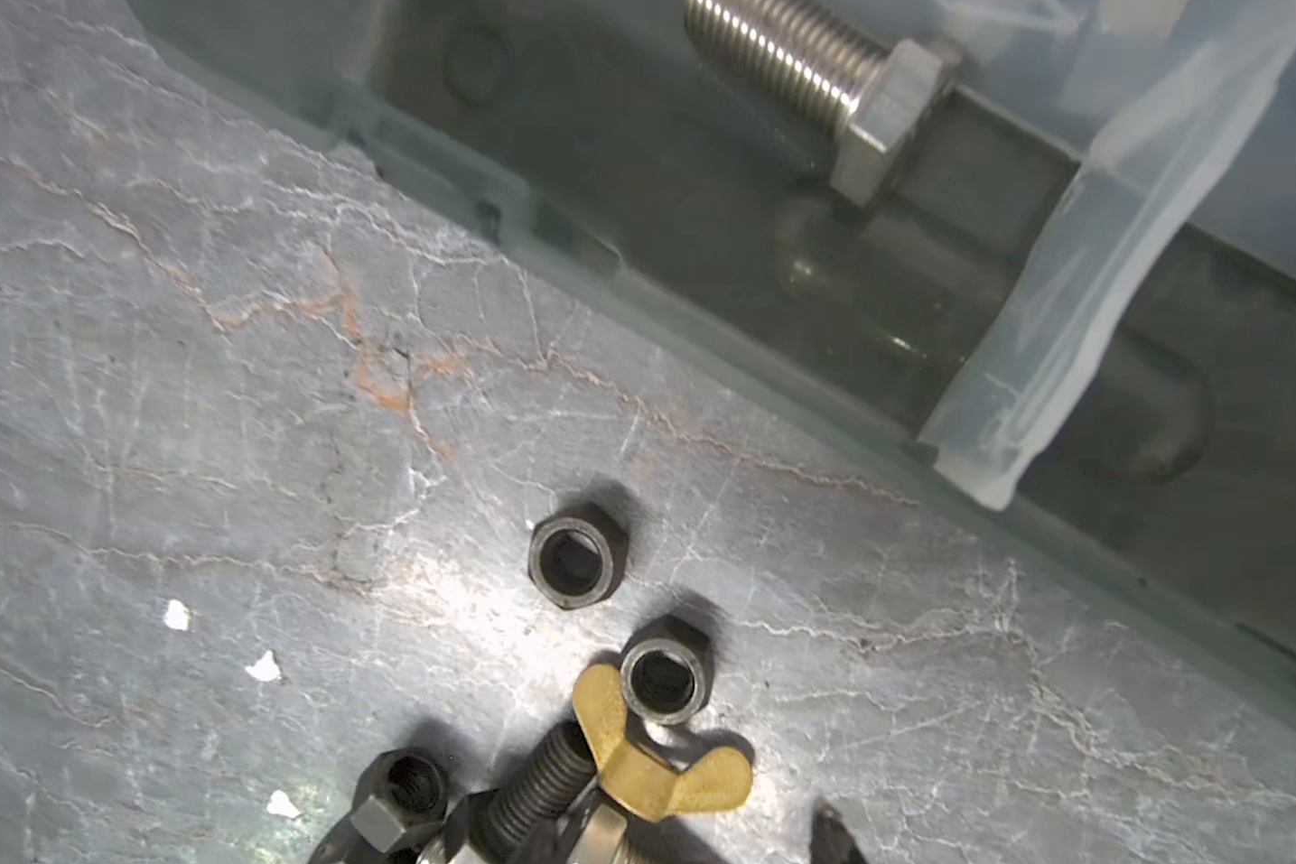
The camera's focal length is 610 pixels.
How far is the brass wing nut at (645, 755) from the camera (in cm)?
14.5
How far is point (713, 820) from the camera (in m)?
0.160
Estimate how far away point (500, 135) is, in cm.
13.4
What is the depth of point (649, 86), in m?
0.128
